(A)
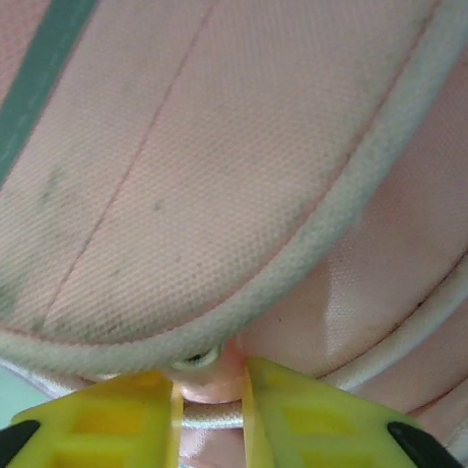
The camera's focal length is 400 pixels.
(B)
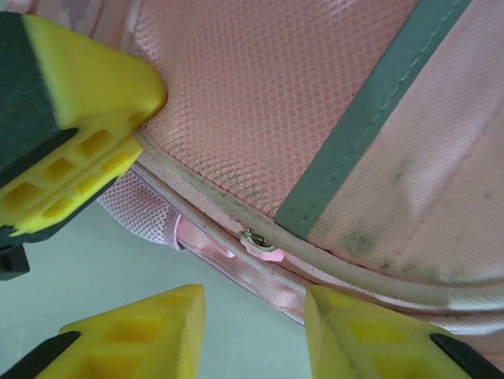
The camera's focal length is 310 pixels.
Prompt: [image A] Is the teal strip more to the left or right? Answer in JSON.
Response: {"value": "left"}

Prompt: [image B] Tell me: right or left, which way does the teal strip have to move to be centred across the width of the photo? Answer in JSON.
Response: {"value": "left"}

